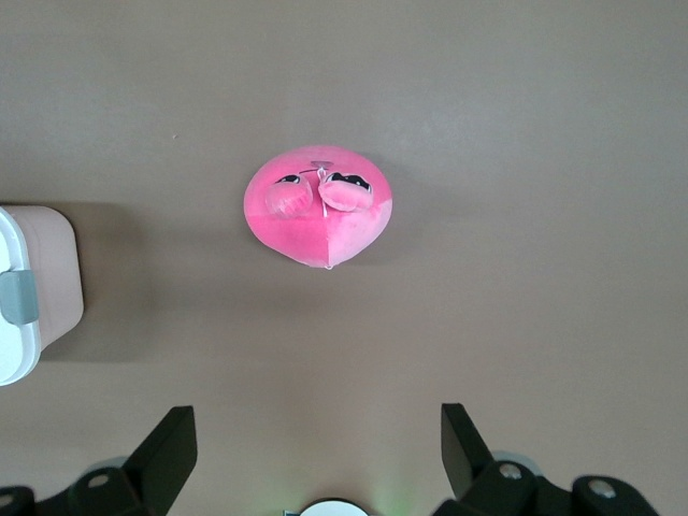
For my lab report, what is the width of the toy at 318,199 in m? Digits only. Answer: 0.166
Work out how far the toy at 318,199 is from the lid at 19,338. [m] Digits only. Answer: 0.401
